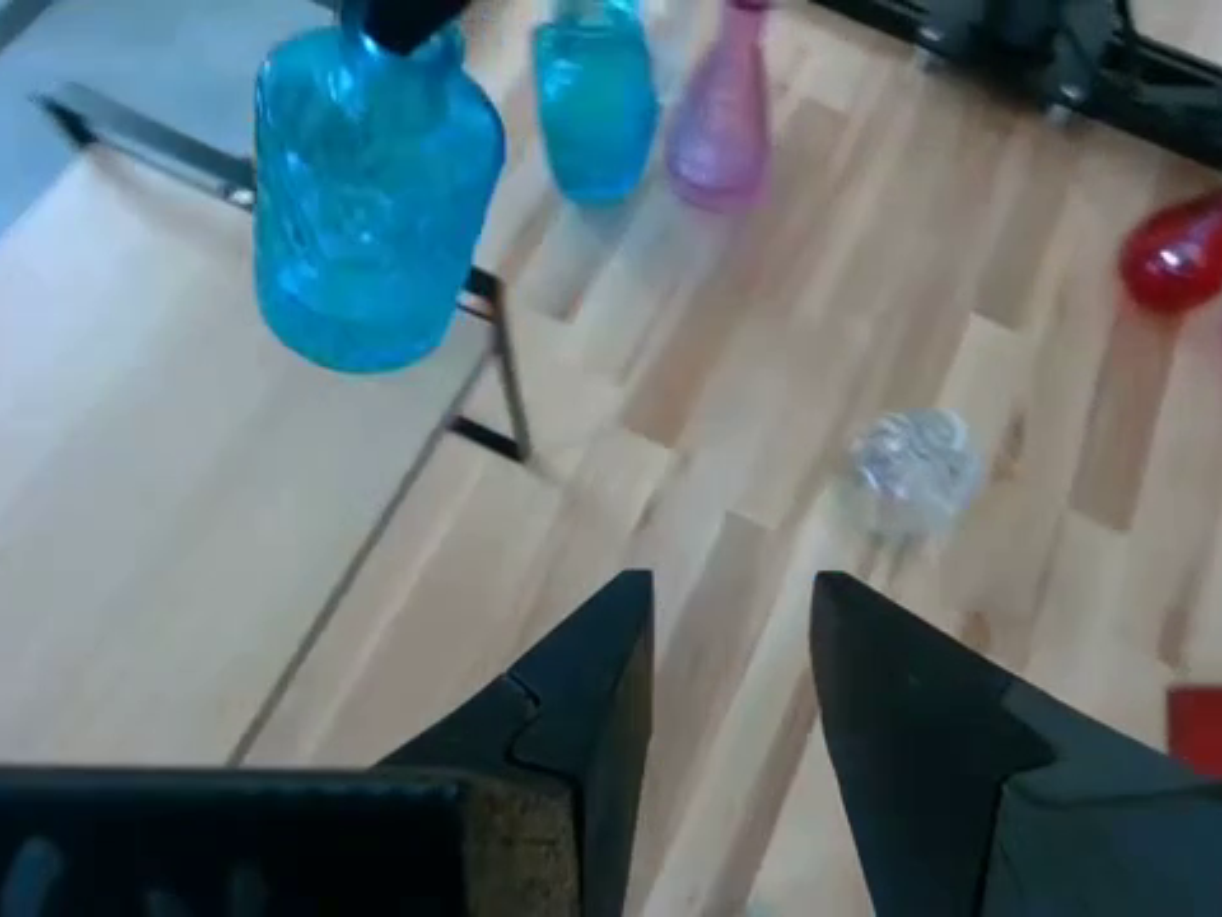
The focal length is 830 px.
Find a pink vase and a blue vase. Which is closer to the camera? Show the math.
Pink vase: pixel (719, 141), depth ≈ 50.1 cm
Blue vase: pixel (378, 118), depth ≈ 19.8 cm
Comparison: 19.8 < 50.1
Answer: blue vase
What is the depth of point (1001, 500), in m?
0.49
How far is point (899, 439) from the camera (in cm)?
43.7
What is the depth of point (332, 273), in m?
0.22
